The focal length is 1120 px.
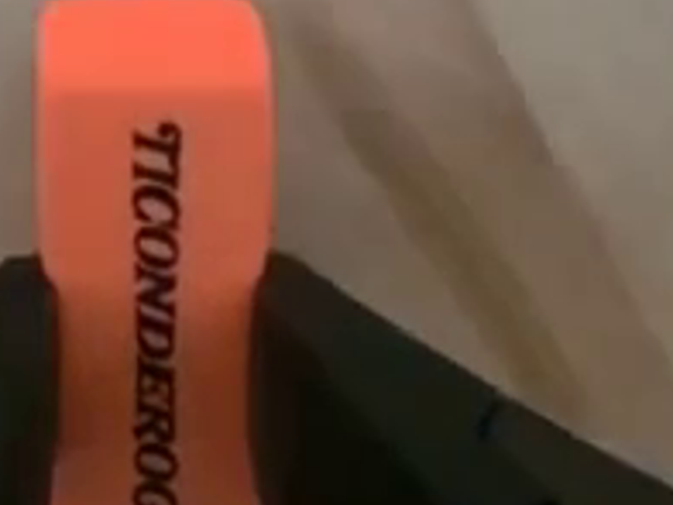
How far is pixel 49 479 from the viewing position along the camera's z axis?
92 millimetres

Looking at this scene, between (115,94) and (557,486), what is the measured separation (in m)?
0.04

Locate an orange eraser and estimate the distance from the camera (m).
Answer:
(156,194), 0.092 m

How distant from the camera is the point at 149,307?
3.72 inches

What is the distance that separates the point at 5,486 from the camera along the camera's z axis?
64mm

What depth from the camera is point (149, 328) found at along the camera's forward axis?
9.5cm

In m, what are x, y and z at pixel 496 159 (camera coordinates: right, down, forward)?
(0.016, -0.010, 0.121)

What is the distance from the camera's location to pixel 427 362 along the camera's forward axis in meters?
0.09

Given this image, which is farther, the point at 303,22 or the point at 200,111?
the point at 303,22

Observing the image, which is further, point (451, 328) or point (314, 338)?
point (451, 328)

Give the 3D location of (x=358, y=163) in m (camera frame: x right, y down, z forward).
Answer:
(0.002, -0.009, 0.119)

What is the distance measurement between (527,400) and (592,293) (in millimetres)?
13

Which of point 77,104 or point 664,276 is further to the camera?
point 664,276

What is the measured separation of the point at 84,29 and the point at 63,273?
2.1cm

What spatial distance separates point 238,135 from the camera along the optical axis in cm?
9.3

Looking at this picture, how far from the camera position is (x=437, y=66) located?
11.8 cm

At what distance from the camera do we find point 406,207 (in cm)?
12.1
